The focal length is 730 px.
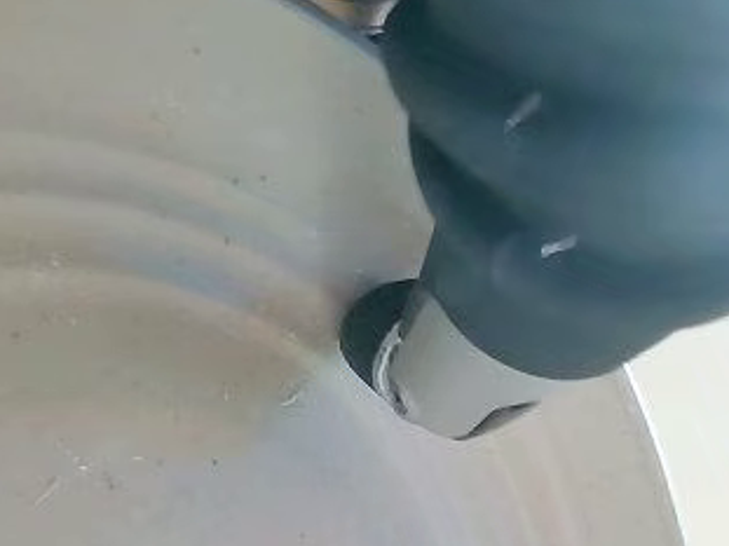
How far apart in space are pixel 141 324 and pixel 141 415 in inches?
0.54

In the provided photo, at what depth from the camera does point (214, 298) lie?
11.2cm

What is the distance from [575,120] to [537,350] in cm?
2.8

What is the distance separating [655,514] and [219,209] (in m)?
0.095

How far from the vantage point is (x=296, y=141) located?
0.106m

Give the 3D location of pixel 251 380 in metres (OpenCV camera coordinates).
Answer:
(-0.018, 0.017, 0.114)

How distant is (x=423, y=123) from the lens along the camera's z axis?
0.224 feet

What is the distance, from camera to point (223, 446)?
4.29 inches

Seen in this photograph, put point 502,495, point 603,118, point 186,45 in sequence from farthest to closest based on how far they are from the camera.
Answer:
point 502,495 → point 186,45 → point 603,118

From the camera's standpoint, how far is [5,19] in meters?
0.084

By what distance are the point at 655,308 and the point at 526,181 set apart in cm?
2.0

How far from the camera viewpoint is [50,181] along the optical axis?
0.095 m

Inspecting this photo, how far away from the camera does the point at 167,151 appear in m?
0.101

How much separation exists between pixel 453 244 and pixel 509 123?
0.69 inches

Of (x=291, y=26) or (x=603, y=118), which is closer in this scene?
(x=603, y=118)

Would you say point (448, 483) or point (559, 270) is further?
point (448, 483)

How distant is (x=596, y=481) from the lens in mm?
135

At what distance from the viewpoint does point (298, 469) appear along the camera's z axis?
115 mm

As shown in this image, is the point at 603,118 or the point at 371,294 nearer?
the point at 603,118

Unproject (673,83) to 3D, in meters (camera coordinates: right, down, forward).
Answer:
(0.021, -0.013, 0.056)

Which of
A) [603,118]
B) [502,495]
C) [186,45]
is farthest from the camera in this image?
[502,495]

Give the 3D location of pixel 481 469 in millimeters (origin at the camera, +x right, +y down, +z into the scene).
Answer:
(20, 34, 129)

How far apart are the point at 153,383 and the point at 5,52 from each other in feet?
0.158
